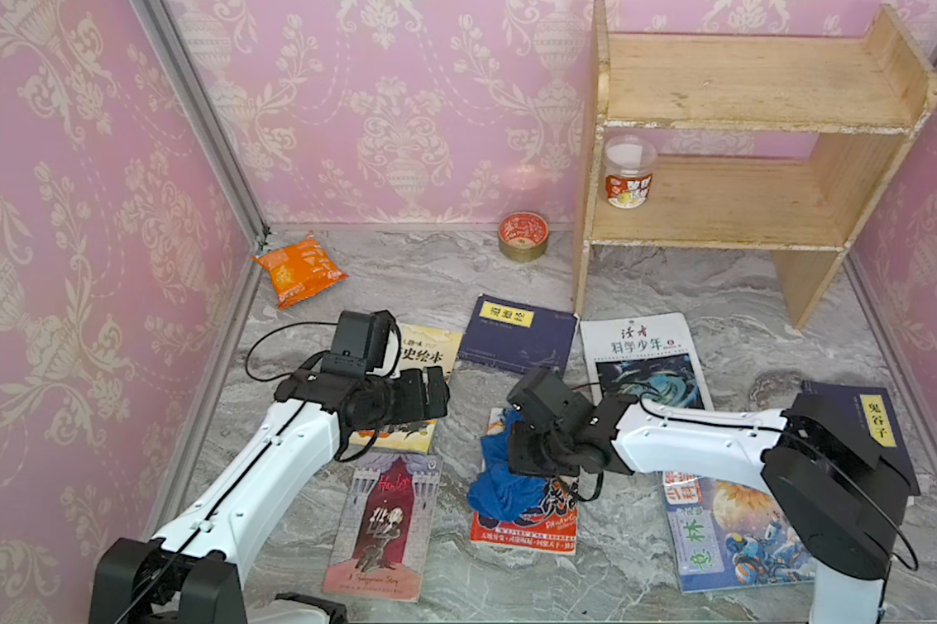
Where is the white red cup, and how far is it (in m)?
(630, 161), 0.945 m
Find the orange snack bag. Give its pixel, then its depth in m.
(299, 273), 1.112 m
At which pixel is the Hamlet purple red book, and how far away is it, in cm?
(380, 541), 83.7 cm
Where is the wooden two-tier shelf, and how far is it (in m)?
(861, 98), 0.788 m
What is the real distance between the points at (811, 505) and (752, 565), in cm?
40.9
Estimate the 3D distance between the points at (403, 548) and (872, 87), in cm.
87.3
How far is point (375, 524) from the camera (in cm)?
85.7
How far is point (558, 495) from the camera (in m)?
0.87
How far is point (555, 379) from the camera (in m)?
0.72
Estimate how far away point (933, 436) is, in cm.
99.1
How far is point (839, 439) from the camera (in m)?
0.50
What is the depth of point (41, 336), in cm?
71.8
